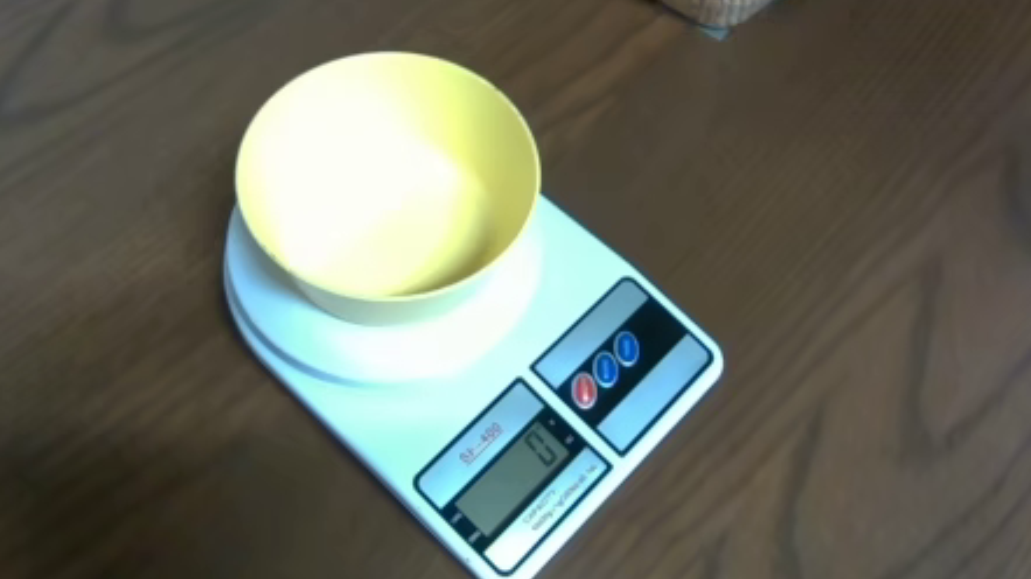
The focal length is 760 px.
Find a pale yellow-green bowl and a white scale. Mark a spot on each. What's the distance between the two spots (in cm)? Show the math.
Pale yellow-green bowl: pixel (388, 164), depth ~ 33.6 cm
White scale: pixel (502, 405), depth ~ 32.5 cm
Difference across the image ~ 11.7 cm
Depth difference = 33.6 - 32.5 = 1.1 cm
Total distance = sqrt(difference across the image**2 + depth difference**2) = sqrt(11.7**2 + 1.1**2) = 11.8 cm
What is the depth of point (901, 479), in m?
0.335
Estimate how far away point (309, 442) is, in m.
0.341
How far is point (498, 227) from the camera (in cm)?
31.7
